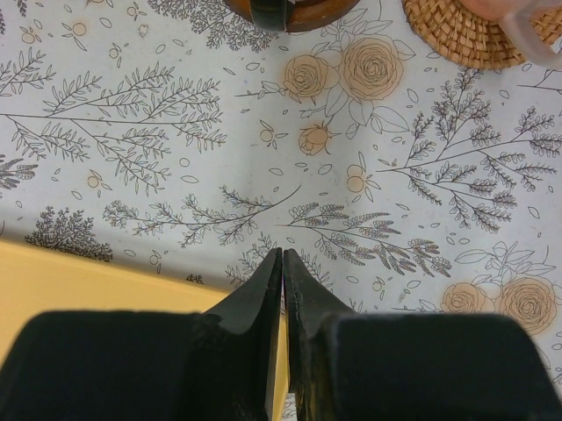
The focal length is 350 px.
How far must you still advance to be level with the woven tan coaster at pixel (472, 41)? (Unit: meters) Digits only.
0.130
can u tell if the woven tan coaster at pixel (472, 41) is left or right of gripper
right
